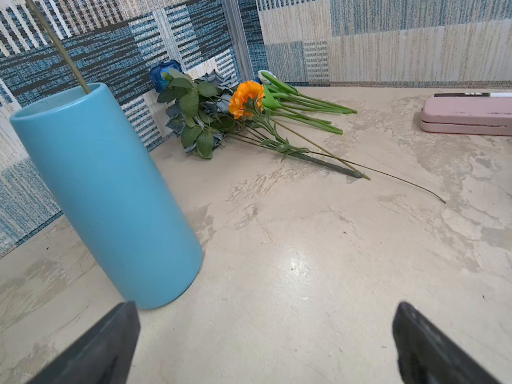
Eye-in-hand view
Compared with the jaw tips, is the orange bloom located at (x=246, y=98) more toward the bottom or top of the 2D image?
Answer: top
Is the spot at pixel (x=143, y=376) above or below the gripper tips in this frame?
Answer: below
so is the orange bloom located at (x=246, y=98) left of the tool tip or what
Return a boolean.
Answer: true
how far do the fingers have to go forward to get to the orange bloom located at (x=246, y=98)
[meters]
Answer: 0.432
